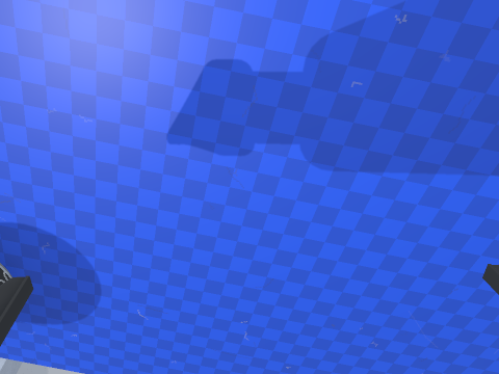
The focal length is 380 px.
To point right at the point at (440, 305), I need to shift 9.6 cm right and 6.8 cm down.
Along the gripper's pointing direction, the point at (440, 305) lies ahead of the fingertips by 5.9 cm.
